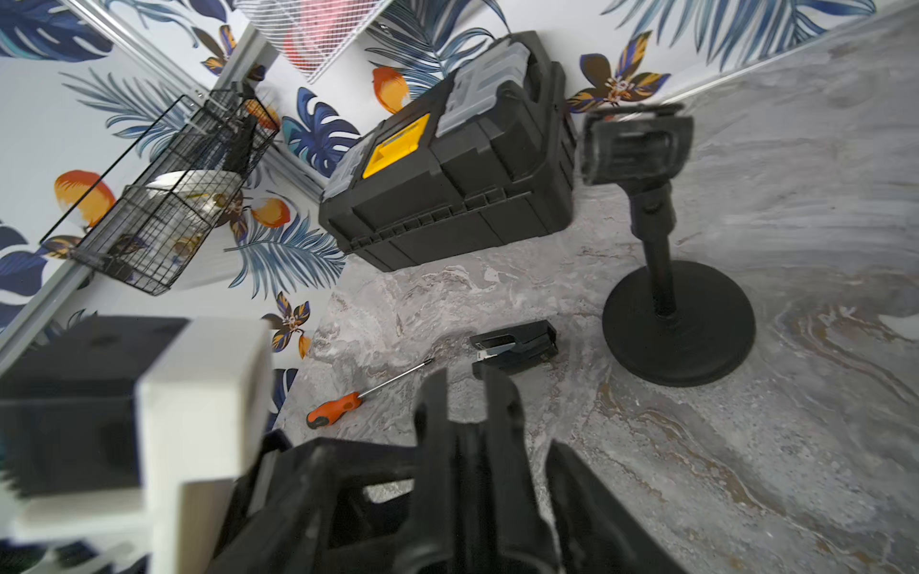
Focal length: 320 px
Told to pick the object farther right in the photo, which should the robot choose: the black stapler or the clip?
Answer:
The clip
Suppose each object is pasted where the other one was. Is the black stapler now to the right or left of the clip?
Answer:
Right
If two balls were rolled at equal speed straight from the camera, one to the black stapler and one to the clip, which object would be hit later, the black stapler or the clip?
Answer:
The black stapler
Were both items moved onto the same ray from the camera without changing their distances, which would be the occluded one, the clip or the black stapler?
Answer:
The black stapler
